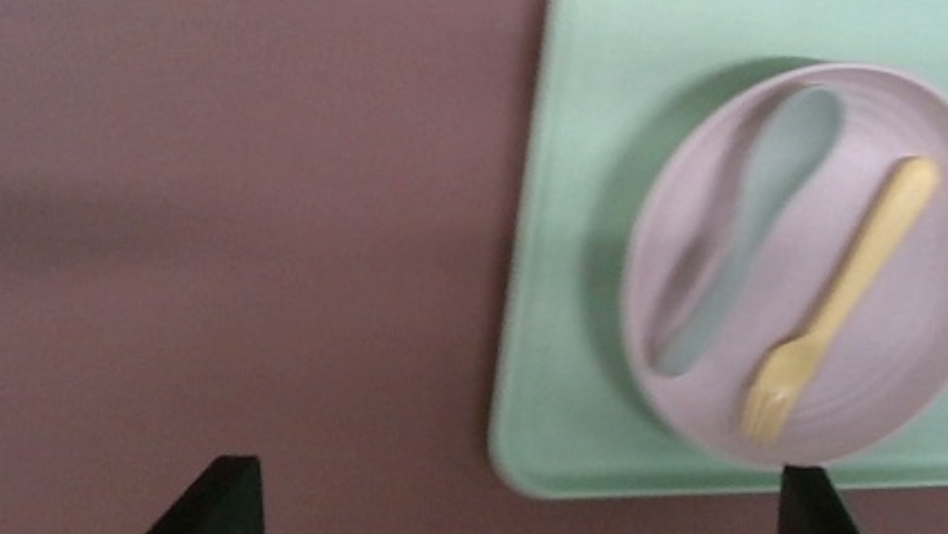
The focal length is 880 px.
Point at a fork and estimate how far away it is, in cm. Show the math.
Location: (788, 365)
Edge pixels: (746, 436), (925, 156)
Apparent size = sqrt((925 - 746)**2 + (436 - 156)**2) = 332 px
Real size ~ 15.8 cm
Depth = focal length * real size / apparent size = 880 * 15.8 / 332 = 41.9 cm
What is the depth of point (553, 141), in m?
0.373
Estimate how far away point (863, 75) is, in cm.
38.9
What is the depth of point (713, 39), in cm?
38.5
